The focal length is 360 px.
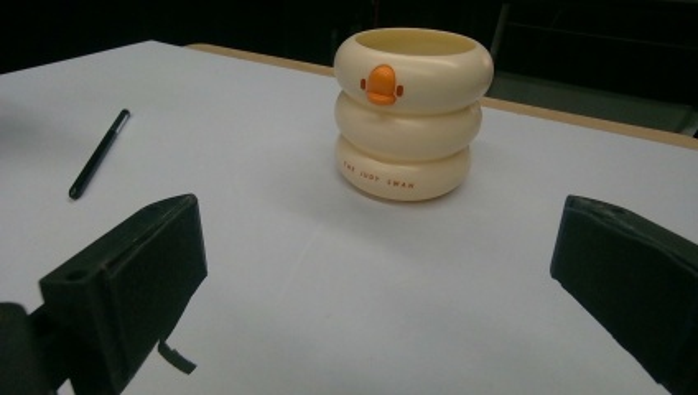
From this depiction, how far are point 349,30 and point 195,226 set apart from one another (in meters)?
2.049

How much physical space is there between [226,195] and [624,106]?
165.6 centimetres

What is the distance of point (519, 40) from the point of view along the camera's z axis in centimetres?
144.3

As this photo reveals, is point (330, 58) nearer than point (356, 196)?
No

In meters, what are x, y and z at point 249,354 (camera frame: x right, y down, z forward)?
(-0.044, 0.071, 0.160)

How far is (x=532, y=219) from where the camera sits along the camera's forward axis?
24.1 cm

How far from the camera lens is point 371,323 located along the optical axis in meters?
0.174

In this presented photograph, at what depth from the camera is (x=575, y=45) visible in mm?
1366

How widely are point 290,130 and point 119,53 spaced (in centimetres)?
38.1

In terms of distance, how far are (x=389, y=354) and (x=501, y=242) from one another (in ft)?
0.348

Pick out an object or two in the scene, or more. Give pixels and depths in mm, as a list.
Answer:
- cup [412,116]: 213 mm
- pen [101,152]: 296 mm

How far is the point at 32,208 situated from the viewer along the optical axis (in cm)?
24.1

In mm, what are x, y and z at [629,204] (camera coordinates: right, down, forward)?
(203, 5, 256)

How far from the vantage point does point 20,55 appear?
1013 mm

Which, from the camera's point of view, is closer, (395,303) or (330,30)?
(395,303)

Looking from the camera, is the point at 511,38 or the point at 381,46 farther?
the point at 511,38

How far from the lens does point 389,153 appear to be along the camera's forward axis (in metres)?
0.226

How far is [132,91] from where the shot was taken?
0.419 m
